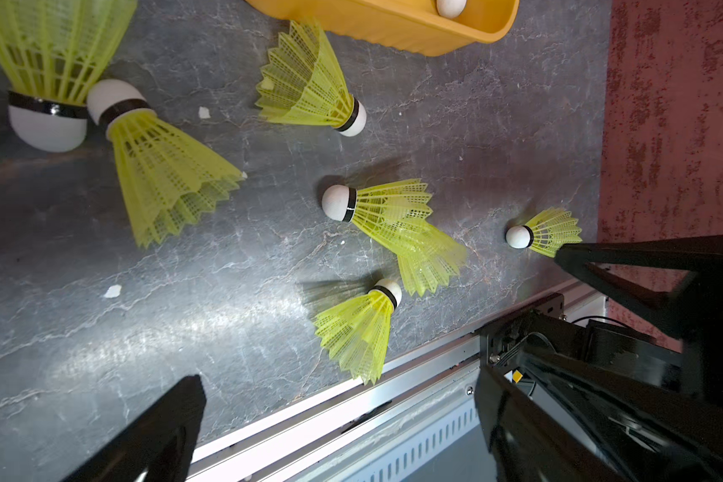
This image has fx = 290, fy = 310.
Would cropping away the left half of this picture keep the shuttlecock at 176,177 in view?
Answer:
no
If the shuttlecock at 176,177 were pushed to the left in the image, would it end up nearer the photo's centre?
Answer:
no
